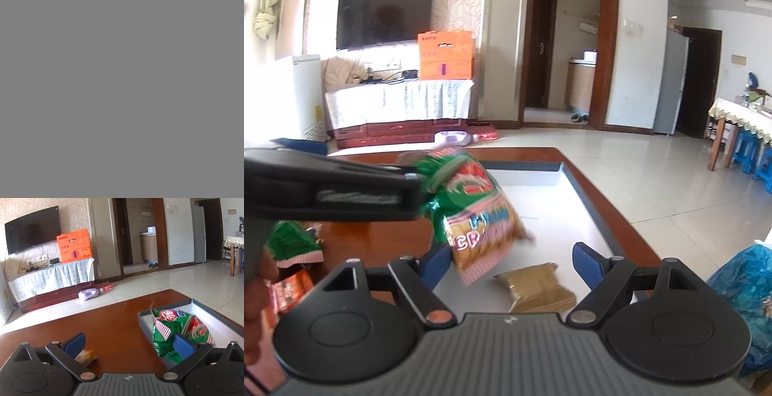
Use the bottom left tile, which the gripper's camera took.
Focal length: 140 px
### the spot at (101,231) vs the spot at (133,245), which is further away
The spot at (133,245) is farther.

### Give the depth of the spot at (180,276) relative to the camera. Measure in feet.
Around 7.6 ft.

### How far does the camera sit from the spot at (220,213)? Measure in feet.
I'd estimate 9.6 ft.

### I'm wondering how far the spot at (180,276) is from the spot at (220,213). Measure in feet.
Roughly 10.2 ft.

